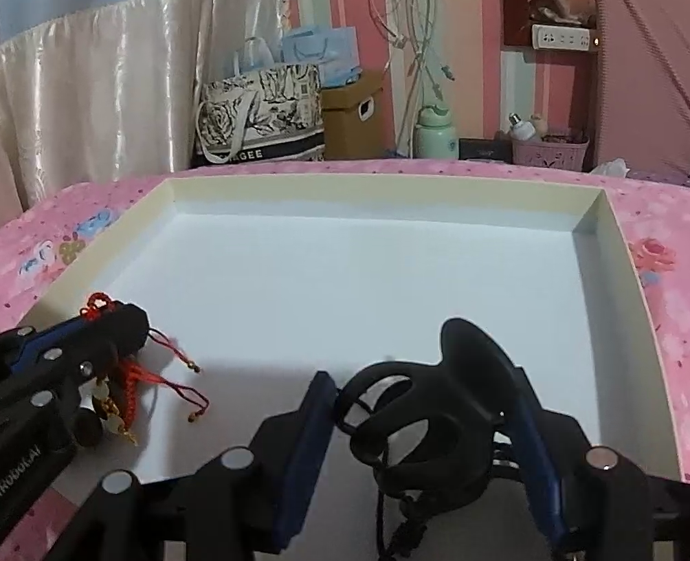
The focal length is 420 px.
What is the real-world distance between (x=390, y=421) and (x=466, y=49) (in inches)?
41.23

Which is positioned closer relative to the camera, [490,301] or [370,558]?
[370,558]

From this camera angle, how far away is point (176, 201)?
334 mm

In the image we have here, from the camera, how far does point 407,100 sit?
104.2cm

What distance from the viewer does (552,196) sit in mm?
231

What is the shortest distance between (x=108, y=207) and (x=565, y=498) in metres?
0.45

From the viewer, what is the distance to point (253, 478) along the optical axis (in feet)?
0.25

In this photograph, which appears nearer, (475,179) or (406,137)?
(475,179)

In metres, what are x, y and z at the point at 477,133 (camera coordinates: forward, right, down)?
(1.031, 0.340, -0.391)

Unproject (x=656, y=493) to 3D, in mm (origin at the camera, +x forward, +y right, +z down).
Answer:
(60, 60, 45)

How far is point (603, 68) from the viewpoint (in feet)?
2.36

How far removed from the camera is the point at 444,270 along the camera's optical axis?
0.23 metres

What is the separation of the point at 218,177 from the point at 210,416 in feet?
0.64

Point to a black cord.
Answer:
[407,539]

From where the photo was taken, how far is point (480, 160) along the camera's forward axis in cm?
102.5

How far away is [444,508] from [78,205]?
48.7 centimetres

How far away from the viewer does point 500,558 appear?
0.11m

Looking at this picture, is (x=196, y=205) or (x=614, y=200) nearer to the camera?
(x=614, y=200)
